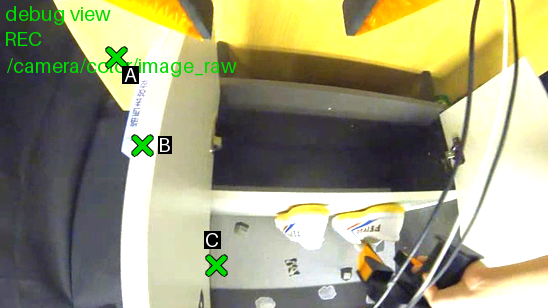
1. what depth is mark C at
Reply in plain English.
The camera sees mark C at a depth of 573 millimetres.
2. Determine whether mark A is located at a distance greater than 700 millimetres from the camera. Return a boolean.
False
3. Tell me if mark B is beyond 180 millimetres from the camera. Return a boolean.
False
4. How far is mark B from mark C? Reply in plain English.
Measured in 3D, the distance from mark B to mark C is 543 millimetres.
